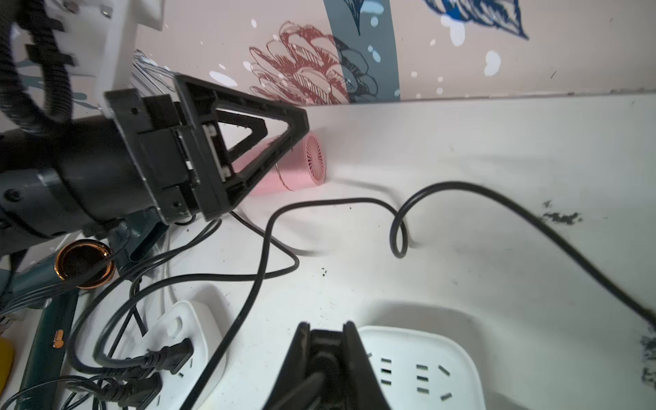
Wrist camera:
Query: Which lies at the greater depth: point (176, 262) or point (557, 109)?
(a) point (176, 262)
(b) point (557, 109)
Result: (a) point (176, 262)
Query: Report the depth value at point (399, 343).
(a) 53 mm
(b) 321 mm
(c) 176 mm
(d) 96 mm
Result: (c) 176 mm
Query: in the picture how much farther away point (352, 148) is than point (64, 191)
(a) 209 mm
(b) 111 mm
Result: (a) 209 mm
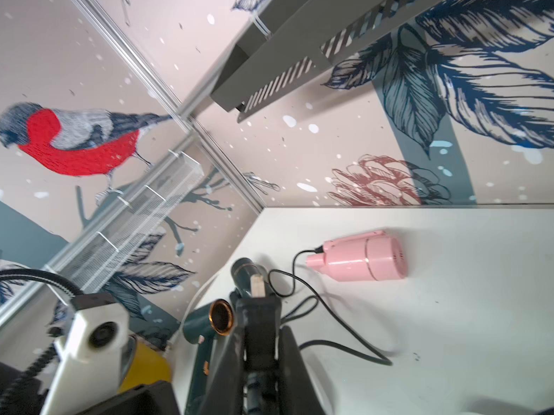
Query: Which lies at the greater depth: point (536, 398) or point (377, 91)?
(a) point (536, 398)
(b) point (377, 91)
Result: (b) point (377, 91)
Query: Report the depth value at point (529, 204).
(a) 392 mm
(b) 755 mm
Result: (a) 392 mm
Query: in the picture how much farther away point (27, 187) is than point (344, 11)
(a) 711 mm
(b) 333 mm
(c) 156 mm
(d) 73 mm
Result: (b) 333 mm
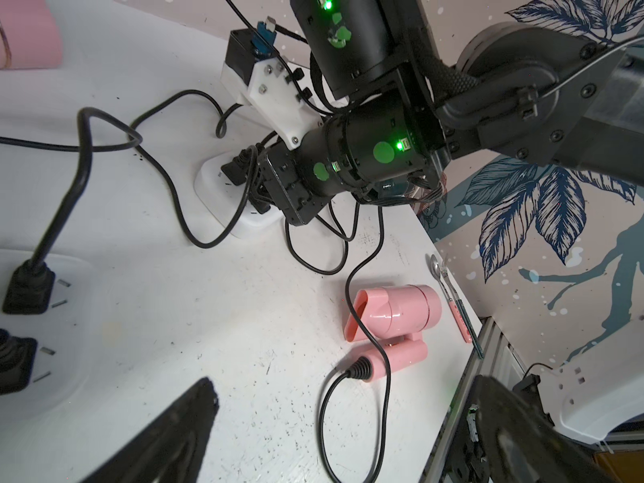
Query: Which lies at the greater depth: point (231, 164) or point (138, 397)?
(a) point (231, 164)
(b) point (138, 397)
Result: (a) point (231, 164)
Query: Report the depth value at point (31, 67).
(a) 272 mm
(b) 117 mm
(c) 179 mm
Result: (a) 272 mm
